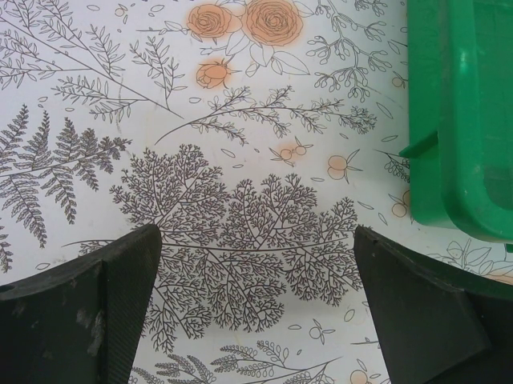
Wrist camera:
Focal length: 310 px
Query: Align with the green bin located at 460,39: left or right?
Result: Right
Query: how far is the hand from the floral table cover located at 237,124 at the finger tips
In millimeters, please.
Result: 69 mm
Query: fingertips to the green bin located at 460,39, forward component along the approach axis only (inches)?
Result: 2.2 in
